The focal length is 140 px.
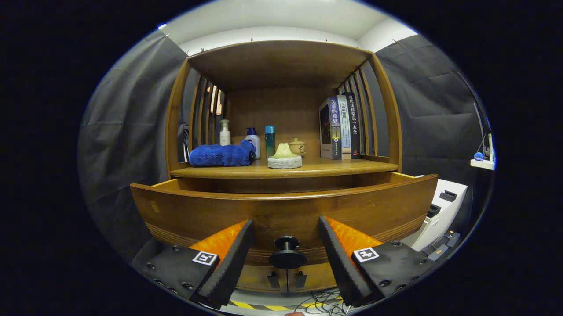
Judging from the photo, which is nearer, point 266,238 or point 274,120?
point 266,238

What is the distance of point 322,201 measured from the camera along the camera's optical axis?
0.148m

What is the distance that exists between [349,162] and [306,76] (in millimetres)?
459

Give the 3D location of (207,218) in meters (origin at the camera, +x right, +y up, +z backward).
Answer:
(-0.101, -0.090, -0.148)

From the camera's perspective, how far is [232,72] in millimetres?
432

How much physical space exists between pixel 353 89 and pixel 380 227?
0.537 m

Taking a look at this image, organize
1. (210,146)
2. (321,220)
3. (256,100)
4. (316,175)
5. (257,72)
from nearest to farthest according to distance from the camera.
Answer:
(321,220) → (316,175) → (210,146) → (257,72) → (256,100)

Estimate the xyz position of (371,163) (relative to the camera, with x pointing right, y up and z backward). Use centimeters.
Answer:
(22.3, -1.4, -31.7)

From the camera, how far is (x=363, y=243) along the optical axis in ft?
0.260

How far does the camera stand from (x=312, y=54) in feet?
1.115

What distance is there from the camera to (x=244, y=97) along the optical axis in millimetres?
638

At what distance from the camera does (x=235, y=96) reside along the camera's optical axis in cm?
63.7

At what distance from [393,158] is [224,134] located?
61.1cm

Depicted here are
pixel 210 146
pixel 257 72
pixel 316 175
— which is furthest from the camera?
pixel 257 72

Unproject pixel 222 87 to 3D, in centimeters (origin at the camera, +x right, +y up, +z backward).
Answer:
(-30.7, 40.1, -56.0)

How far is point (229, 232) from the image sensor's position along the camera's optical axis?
0.363 feet

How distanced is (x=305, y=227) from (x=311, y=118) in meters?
0.592

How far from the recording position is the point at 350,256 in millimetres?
66

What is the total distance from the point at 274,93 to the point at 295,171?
549 mm

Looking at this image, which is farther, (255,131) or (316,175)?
(255,131)

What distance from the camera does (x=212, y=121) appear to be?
0.528m

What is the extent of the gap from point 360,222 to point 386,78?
0.388 metres
